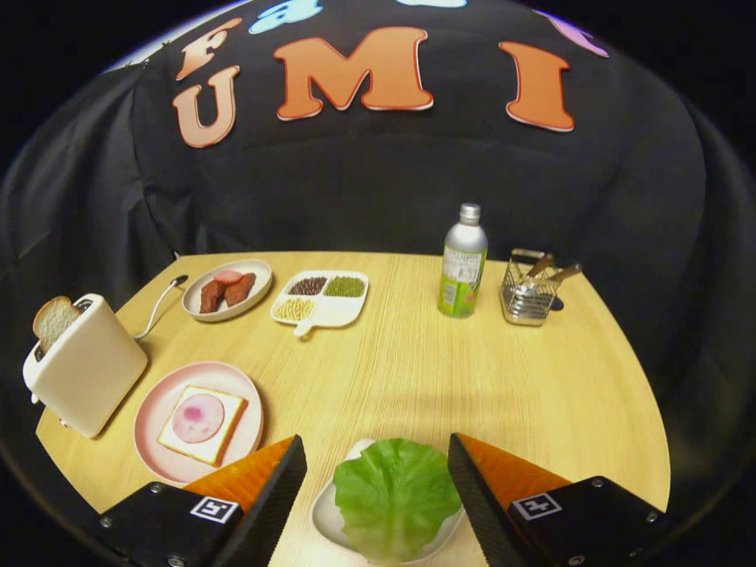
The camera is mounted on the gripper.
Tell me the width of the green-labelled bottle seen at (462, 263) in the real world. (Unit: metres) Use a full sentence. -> A gripper closing on the green-labelled bottle seen at (462, 263) needs an opening of about 0.059 metres.
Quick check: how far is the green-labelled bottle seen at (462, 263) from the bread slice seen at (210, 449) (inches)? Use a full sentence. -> The actual distance between the green-labelled bottle seen at (462, 263) and the bread slice seen at (210, 449) is close to 16.1 inches.
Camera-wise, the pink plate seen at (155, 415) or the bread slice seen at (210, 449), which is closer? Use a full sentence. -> Between the pink plate seen at (155, 415) and the bread slice seen at (210, 449), the one that comes first in depth is the bread slice.
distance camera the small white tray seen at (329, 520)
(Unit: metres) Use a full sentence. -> Measured from the camera, the small white tray seen at (329, 520) is 0.209 metres away.
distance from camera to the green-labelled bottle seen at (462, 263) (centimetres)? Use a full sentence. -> The camera sees the green-labelled bottle seen at (462, 263) at a depth of 36.5 centimetres.
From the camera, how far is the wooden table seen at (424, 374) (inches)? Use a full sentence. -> The z-distance from the camera to the wooden table seen at (424, 374) is 14.2 inches.
